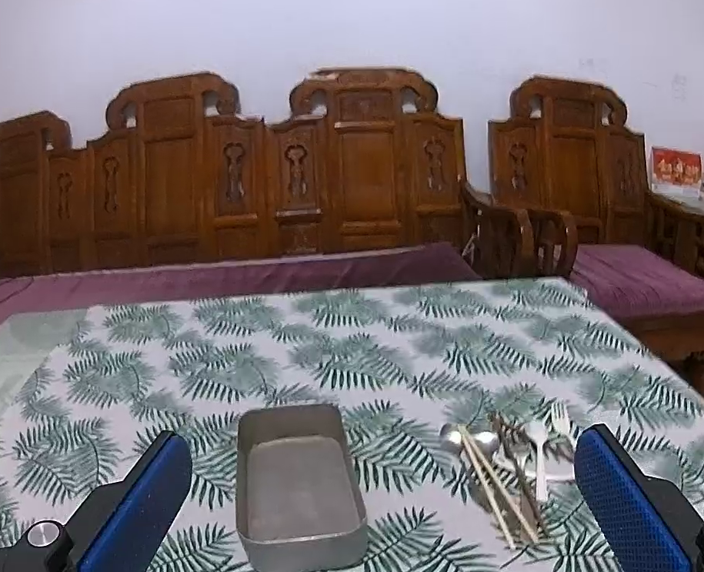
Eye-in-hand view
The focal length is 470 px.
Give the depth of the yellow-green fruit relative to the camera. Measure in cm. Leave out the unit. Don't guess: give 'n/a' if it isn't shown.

n/a

